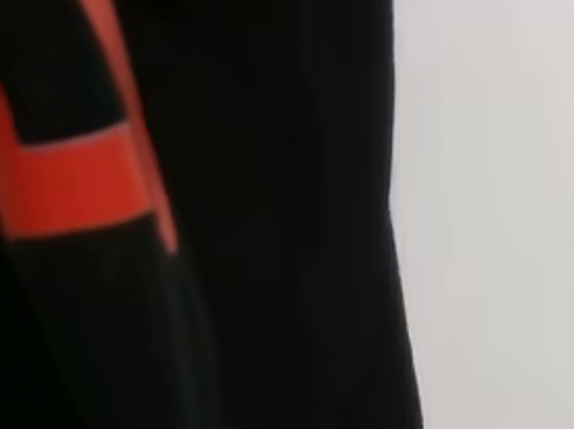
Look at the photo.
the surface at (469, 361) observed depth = 270mm
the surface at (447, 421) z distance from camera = 270mm
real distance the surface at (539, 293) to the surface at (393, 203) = 43mm
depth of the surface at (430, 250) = 258mm
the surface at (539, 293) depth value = 273mm
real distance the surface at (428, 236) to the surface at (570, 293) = 39mm
